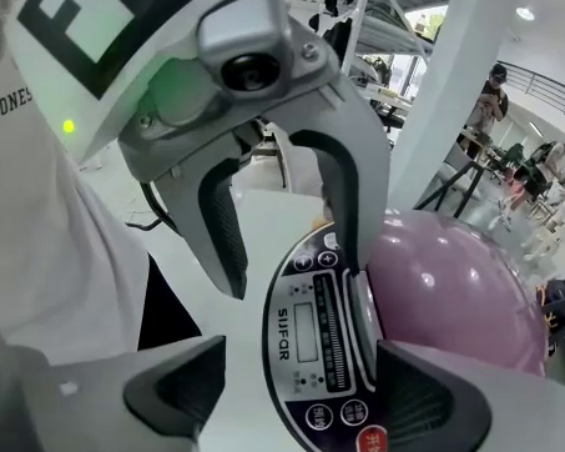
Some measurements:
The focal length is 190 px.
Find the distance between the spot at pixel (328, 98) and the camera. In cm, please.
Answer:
9 cm, roughly.
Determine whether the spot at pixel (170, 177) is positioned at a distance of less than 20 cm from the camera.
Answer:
yes
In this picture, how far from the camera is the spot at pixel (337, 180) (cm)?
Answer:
Approximately 11 cm.
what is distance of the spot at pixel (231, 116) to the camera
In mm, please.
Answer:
Around 89 mm.
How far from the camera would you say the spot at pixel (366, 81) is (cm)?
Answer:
Close to 123 cm.
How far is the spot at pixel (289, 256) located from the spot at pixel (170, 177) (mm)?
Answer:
I get 108 mm.
